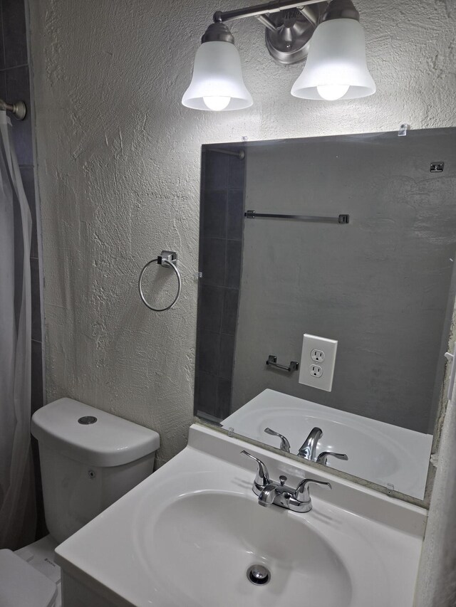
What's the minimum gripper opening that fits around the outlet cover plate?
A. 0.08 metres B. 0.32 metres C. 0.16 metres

A. 0.08 metres

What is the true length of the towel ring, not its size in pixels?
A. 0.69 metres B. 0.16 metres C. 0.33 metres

B. 0.16 metres

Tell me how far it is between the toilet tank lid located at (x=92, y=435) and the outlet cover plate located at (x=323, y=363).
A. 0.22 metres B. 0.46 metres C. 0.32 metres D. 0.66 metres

D. 0.66 metres

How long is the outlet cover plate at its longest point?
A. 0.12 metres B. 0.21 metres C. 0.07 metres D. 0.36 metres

A. 0.12 metres

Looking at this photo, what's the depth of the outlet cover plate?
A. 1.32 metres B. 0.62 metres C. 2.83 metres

A. 1.32 metres

